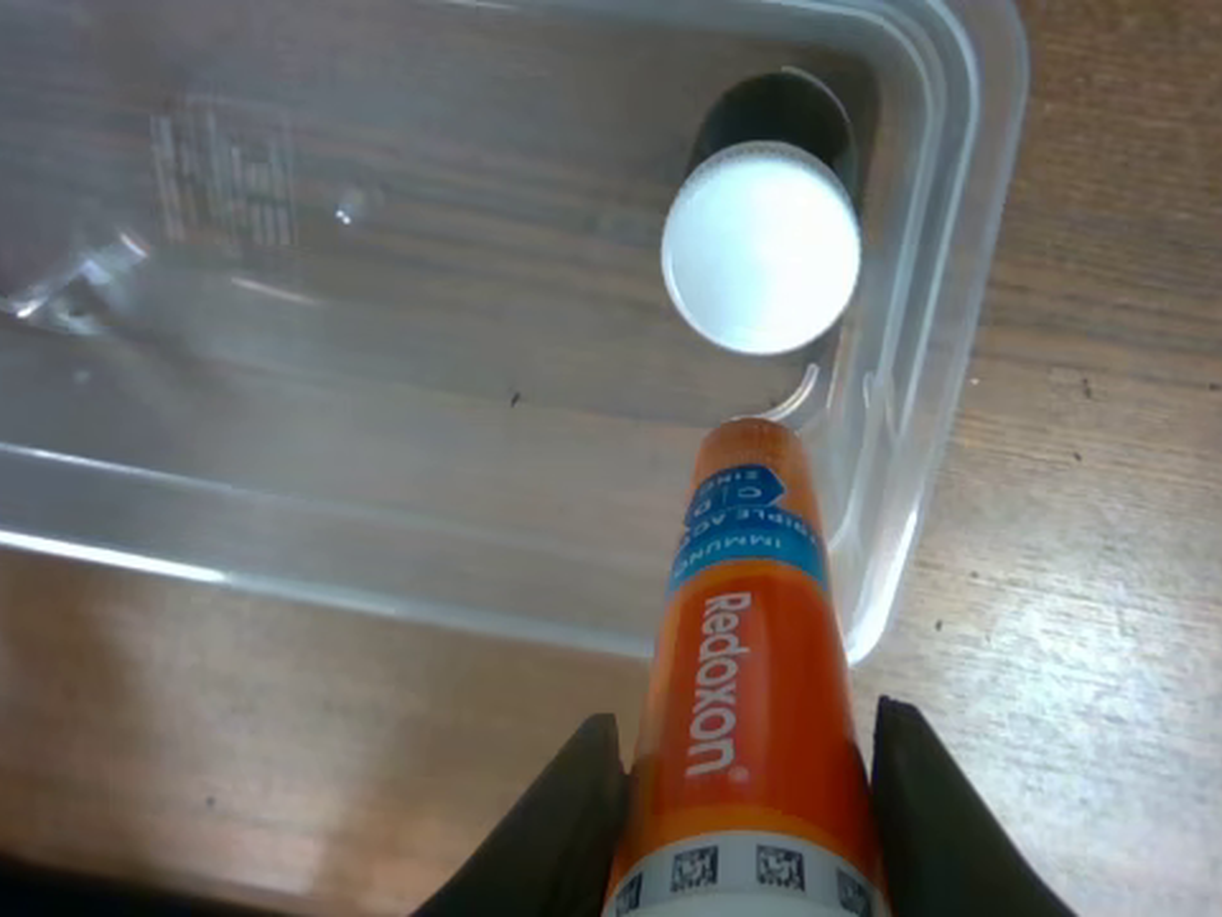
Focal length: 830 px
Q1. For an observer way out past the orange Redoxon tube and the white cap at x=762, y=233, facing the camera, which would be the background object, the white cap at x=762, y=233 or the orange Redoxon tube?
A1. the orange Redoxon tube

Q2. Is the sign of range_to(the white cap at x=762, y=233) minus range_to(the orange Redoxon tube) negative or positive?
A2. positive

